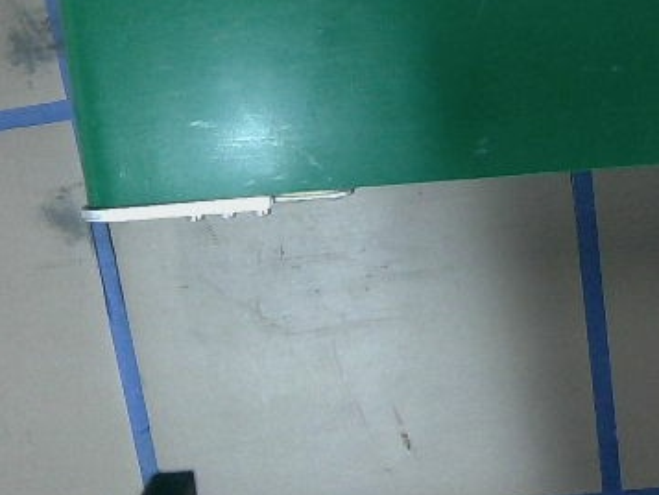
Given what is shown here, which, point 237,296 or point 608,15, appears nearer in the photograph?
point 608,15

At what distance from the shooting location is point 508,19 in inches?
12.97

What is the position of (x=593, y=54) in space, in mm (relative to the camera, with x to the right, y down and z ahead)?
(105, -76, 328)

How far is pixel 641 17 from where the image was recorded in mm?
324

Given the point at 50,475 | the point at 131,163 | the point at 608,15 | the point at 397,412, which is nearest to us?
the point at 608,15

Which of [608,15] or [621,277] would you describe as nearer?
[608,15]

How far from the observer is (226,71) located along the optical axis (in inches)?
13.67

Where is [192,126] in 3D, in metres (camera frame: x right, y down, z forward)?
(-0.056, -0.050, 0.354)

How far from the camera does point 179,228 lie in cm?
43.9

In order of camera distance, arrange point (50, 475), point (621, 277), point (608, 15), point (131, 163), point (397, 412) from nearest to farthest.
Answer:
1. point (608, 15)
2. point (131, 163)
3. point (621, 277)
4. point (397, 412)
5. point (50, 475)

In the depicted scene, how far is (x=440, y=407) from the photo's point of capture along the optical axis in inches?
17.58

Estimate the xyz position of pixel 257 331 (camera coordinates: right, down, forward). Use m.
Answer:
(-0.037, 0.043, 0.448)

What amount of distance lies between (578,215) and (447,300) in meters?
0.078

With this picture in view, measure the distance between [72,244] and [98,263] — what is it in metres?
0.016

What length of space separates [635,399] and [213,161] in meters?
0.246

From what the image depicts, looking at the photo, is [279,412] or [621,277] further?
[279,412]

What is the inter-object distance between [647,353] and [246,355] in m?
0.204

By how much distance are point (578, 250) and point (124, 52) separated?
0.232m

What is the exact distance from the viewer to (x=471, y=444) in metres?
0.450

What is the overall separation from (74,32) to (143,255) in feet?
0.432

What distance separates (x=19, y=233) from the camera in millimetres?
450

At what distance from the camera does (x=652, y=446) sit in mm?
439

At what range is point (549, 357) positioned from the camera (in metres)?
0.433
